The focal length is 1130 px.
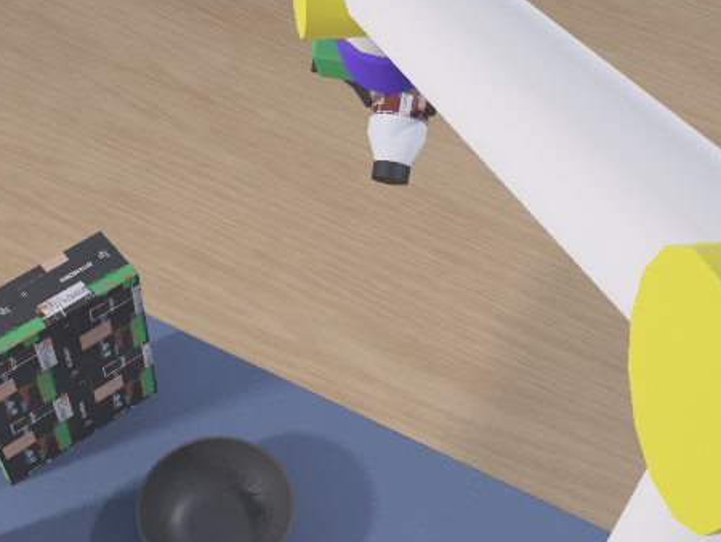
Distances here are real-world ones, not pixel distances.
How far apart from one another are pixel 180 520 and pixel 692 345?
795mm

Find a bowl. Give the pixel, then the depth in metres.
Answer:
(215, 509), 1.030 metres

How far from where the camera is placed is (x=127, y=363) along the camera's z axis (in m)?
1.02

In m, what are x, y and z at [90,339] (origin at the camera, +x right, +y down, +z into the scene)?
(-0.225, 0.057, 0.957)

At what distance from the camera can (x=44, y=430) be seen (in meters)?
1.01

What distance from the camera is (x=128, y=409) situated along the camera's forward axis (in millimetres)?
1085

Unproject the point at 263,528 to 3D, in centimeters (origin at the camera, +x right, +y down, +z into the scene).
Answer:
(-8.8, 23.2, 101.7)

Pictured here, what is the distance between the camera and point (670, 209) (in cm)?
34.0

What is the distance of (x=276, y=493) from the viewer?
1020 mm

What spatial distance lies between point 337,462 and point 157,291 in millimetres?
972

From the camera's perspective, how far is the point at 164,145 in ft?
7.10

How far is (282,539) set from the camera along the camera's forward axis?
0.97 meters

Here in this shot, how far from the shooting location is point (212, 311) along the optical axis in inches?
77.01
